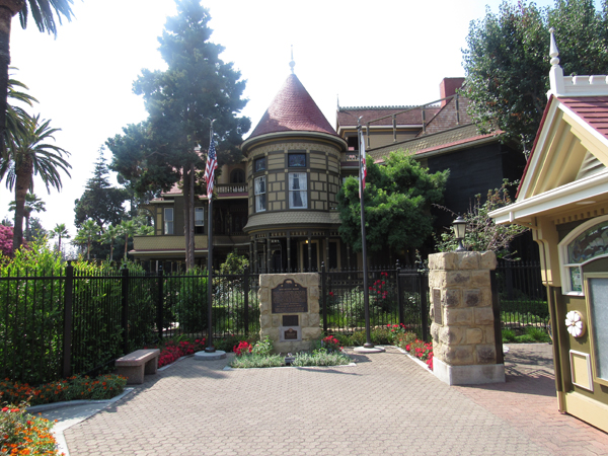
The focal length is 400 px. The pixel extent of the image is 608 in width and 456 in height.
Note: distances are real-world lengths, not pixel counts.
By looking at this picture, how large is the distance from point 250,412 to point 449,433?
285 cm

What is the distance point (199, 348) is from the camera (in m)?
11.3

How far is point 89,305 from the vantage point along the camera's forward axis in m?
8.07

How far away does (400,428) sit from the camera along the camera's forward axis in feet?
17.9

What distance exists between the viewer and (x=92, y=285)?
8320 millimetres

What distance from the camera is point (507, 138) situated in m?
17.4

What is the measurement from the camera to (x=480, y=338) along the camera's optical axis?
7.53m

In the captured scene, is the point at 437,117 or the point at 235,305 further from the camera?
the point at 437,117

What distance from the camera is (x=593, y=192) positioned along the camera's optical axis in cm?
436

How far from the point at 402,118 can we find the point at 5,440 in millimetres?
29525

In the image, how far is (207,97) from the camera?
21688 millimetres

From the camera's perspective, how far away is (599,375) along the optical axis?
509cm

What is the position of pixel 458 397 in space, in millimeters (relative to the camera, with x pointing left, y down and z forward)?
(-2576, 2829, 6711)

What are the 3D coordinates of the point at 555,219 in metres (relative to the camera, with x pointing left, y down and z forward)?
(-3.61, -0.12, 5.77)

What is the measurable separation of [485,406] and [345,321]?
24.0 feet

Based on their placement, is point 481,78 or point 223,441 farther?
point 481,78

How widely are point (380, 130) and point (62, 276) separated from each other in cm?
2482

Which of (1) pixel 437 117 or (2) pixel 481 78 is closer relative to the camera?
(2) pixel 481 78

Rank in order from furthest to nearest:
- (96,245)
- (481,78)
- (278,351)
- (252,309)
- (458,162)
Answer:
(96,245) > (458,162) > (481,78) > (252,309) > (278,351)

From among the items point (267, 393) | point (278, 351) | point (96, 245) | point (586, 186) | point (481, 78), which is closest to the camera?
point (586, 186)

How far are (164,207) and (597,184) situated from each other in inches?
1158

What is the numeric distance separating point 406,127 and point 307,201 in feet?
37.4

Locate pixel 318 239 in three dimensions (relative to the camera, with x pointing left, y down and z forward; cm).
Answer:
(-84, 67, 2300)
